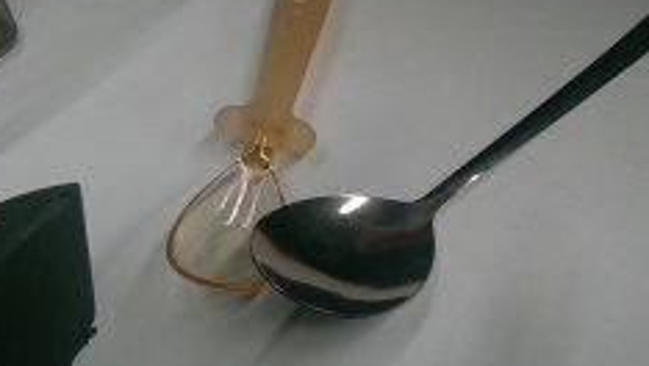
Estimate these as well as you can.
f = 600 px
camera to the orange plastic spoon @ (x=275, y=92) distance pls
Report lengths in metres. 0.168 m, roughly.
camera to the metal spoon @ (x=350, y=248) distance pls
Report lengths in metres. 0.127 m, roughly.
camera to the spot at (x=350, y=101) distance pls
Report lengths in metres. 0.182 m, roughly.
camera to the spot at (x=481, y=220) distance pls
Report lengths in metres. 0.158 m, roughly.
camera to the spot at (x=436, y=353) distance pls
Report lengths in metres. 0.136 m, roughly.
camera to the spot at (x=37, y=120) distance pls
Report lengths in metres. 0.171 m, roughly.
